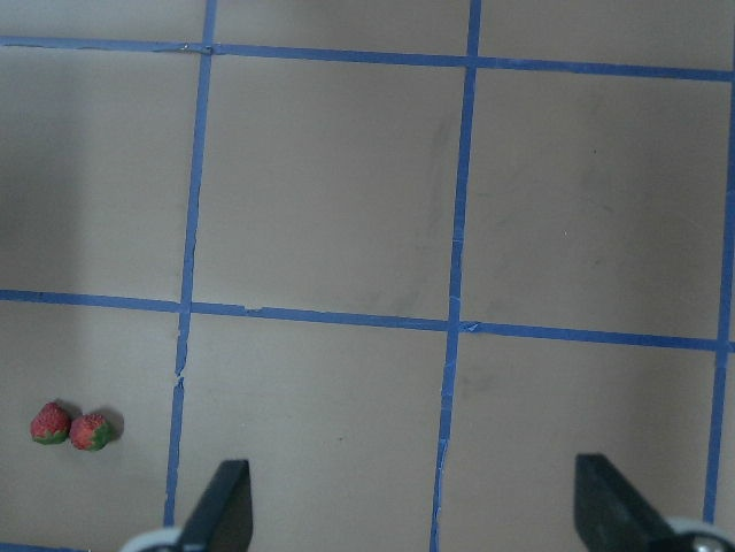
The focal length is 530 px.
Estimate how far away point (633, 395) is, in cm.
47.1
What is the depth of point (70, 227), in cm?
49.2
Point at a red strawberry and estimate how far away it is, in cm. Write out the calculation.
Position in the image: (49, 426)
Edge pixels: (36, 415), (65, 438)
Span in the image = √((65 - 36)² + (438 - 415)²) = 37 px
True span ≈ 3.2 cm
Distance from the camera = focal length · true span / span in the image = 530 · 3.2 / 37 = 45.8 cm
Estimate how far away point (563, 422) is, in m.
0.473
